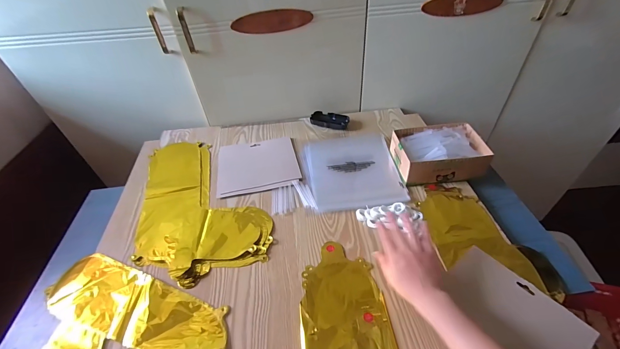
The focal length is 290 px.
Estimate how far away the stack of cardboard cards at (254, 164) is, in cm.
71.8
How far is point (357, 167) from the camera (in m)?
0.69
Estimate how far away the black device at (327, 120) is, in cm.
81.7
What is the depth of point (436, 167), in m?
0.62
